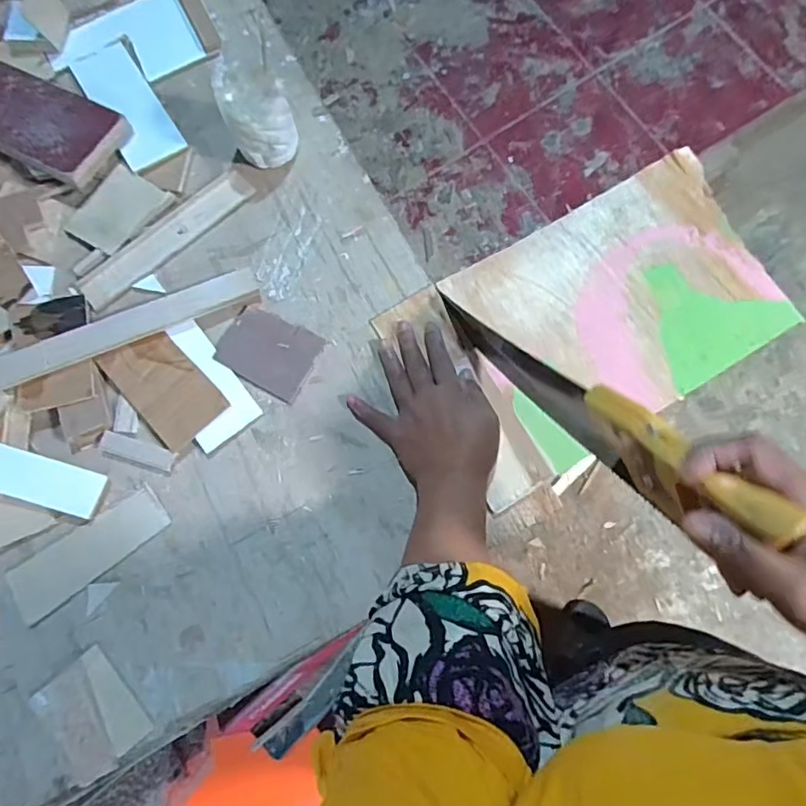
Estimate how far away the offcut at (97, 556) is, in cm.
52.7
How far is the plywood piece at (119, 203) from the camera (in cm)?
59.8
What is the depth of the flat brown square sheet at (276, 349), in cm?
55.7
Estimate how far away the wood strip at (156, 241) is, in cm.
58.9
